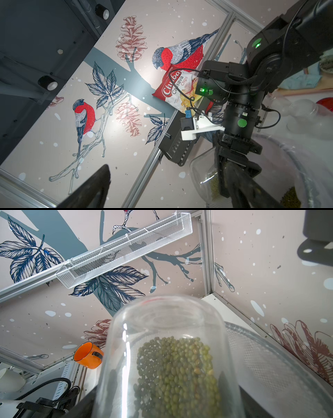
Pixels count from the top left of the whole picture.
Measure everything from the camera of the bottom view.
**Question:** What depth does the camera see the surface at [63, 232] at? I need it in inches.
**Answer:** 15.2

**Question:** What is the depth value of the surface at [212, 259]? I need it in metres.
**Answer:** 0.562

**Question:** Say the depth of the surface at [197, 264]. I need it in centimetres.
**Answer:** 58.8

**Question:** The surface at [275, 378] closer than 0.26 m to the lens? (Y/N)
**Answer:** Y

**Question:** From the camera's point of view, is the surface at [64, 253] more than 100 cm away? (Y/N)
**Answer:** N

